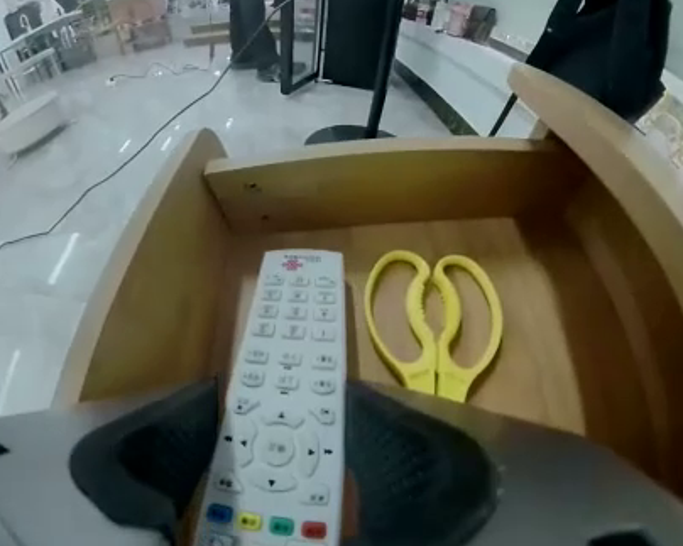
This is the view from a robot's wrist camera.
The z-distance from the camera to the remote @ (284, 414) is 0.091 m.
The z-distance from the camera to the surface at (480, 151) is 0.149 m.
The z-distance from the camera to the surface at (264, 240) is 0.186 m.
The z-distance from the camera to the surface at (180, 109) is 0.925 m.
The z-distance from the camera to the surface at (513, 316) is 0.160 m.
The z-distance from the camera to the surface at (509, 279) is 0.175 m.
